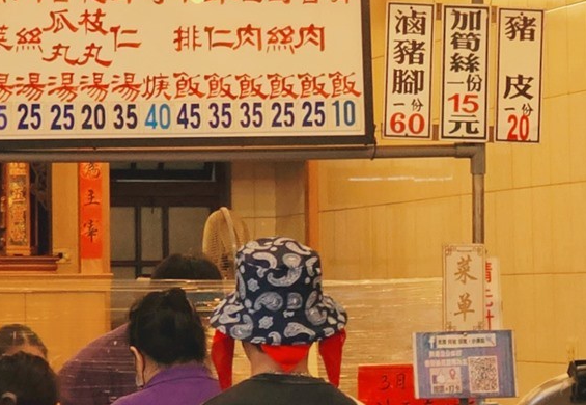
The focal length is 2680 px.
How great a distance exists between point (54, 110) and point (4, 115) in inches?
5.8

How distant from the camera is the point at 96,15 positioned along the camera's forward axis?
7.97 metres

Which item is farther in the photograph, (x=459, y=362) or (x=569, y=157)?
(x=569, y=157)

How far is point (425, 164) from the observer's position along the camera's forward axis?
15772mm

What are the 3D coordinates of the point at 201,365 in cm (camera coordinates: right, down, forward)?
(-25, 44, 721)

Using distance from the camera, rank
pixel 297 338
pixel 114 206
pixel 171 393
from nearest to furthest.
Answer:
pixel 297 338
pixel 171 393
pixel 114 206

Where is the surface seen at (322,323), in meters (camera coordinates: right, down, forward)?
(0.06, 0.24, 5.26)

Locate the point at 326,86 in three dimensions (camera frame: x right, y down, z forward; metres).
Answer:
(0.10, -0.35, 8.15)

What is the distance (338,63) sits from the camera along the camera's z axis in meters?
8.15

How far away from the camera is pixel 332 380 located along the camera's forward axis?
570 centimetres

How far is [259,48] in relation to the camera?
26.5ft

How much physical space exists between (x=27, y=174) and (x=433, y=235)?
274cm

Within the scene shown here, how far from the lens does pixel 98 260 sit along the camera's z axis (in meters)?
16.7

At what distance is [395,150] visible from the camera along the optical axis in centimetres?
844

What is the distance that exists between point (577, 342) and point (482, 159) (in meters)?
4.82

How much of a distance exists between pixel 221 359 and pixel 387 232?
1079cm

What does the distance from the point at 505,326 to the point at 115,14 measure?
607 centimetres

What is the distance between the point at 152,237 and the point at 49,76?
11253 millimetres

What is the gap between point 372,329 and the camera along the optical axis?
363 inches

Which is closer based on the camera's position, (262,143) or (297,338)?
(297,338)

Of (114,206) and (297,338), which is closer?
(297,338)

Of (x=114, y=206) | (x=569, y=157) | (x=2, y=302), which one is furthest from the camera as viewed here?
(x=114, y=206)

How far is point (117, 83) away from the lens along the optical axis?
7971 mm
